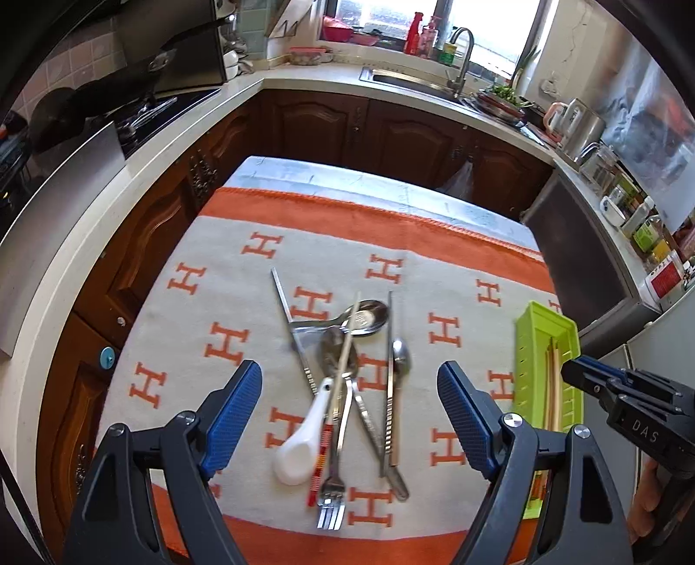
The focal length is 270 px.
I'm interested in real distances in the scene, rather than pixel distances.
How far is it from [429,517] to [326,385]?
191mm

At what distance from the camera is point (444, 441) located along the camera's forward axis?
9.87 inches

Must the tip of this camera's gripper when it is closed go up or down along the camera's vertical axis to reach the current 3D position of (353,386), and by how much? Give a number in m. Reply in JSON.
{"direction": "down", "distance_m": 0.062}

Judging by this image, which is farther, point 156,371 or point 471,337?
point 471,337

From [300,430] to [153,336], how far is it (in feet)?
0.687

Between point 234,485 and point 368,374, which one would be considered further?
point 368,374

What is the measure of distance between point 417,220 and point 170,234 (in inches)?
18.64

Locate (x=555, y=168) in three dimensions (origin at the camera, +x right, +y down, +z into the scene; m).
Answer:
(0.789, -0.476, 0.692)

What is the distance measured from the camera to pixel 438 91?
87.1cm

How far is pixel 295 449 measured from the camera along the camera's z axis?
214mm

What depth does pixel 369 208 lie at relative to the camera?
1.423 ft

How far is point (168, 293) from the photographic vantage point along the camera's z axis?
0.295 meters

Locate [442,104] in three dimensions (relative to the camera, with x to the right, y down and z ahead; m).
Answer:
(0.311, -0.615, 0.658)

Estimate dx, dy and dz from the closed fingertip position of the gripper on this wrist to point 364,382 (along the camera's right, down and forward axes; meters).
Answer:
(0.020, 0.060, 0.148)

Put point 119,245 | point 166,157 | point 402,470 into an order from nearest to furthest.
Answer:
point 402,470
point 119,245
point 166,157

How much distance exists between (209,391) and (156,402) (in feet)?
0.230

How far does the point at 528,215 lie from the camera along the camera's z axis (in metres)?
0.874

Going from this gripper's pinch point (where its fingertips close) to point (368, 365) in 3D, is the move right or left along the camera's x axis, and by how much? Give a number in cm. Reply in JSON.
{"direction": "right", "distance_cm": 2.5}

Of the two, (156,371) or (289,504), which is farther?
(156,371)

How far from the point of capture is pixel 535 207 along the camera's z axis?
832 millimetres

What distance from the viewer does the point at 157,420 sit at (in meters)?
0.212

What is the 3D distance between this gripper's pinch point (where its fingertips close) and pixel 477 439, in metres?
0.074

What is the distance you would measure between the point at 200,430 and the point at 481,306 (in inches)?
15.04

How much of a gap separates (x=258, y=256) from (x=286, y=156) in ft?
2.283

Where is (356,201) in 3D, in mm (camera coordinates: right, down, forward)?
(18, -162, 444)

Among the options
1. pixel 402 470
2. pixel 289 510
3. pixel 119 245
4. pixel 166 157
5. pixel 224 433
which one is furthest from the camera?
pixel 166 157

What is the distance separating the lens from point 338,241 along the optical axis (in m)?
0.381
